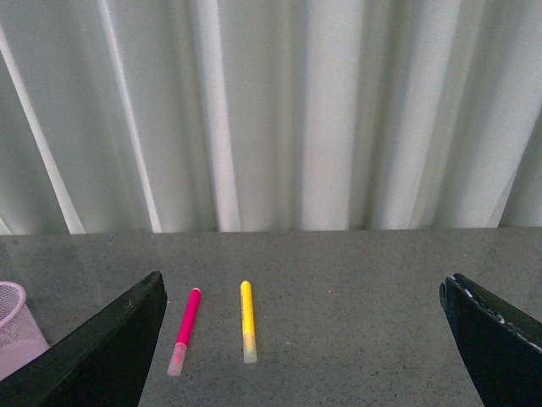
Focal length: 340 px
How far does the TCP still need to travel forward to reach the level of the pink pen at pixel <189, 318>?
about 0.240 m

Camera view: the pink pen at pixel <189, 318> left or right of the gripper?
left

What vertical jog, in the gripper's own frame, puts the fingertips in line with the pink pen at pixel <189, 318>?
down: 0.285 m

